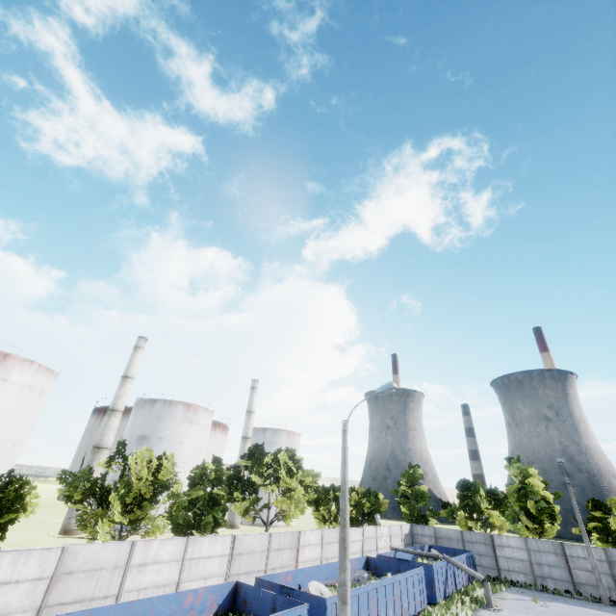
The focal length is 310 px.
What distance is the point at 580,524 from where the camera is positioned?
89.8 ft

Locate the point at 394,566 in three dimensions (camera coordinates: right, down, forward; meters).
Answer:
(6.17, 18.51, 22.06)

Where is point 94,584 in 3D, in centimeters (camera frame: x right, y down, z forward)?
(-887, 1151, 1281)

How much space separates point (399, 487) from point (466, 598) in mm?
16636

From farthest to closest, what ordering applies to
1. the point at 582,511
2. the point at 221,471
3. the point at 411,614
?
the point at 582,511 > the point at 221,471 > the point at 411,614

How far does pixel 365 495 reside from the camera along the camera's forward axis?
1432 inches

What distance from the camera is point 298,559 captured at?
21.6 metres

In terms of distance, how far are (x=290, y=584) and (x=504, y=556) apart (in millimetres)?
25837

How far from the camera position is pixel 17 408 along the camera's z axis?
34.5 meters

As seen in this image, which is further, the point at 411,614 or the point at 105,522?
the point at 411,614

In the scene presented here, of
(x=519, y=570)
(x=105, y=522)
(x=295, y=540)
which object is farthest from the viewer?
(x=519, y=570)

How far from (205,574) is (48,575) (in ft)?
24.9

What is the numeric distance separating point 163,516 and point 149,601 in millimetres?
6010

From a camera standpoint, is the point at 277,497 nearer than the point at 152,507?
No

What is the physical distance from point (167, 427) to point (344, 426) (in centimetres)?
4313

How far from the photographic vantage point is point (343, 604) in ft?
33.3

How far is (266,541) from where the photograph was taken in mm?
19766

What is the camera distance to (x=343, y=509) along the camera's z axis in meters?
11.5

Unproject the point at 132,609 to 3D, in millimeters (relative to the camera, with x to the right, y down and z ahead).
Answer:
(-6496, 11159, 11391)

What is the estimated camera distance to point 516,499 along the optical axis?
32.6 metres

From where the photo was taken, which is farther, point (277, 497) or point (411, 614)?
point (277, 497)

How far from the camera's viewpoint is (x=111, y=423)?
4184cm

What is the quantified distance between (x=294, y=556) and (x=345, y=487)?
46.1ft
